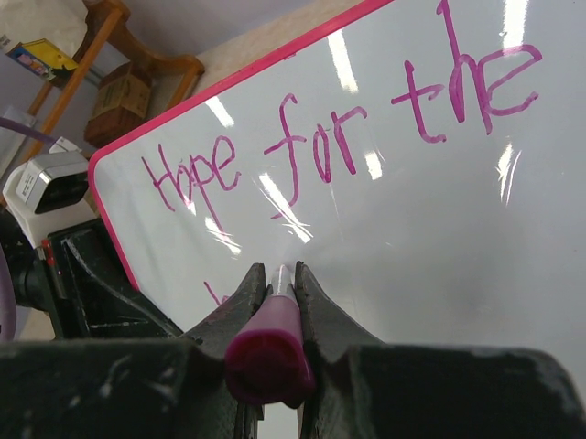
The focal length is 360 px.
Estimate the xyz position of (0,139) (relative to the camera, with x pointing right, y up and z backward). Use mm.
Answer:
(-453, 129, -549)

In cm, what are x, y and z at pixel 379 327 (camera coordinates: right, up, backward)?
(4.9, -6.0, -20.3)

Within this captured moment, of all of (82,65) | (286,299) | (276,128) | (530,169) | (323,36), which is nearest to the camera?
(286,299)

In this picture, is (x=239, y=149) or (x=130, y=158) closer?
(x=239, y=149)

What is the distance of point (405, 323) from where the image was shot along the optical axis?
7.71 inches

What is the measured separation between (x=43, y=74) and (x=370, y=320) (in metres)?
0.624

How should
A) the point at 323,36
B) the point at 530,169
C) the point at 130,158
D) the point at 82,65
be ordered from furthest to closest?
1. the point at 82,65
2. the point at 130,158
3. the point at 323,36
4. the point at 530,169

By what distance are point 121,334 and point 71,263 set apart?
0.071m

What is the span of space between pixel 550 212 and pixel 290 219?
0.126 m

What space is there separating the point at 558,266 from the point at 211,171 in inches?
7.42

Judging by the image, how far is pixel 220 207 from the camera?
230 mm

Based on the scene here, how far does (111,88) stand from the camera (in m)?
0.668

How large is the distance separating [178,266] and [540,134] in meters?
0.231

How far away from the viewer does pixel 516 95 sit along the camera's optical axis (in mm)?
147

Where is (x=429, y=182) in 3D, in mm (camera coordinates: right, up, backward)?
(65, 19, -171)

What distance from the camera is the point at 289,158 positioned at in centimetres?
20.0

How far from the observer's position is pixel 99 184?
276mm

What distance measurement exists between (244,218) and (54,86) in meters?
0.587

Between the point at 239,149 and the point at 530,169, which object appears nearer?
the point at 530,169

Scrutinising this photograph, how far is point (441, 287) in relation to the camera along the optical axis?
181mm

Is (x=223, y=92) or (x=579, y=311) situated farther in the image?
(x=223, y=92)

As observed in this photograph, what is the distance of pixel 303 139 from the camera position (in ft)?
0.633

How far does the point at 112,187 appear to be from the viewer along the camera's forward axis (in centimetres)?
27.0
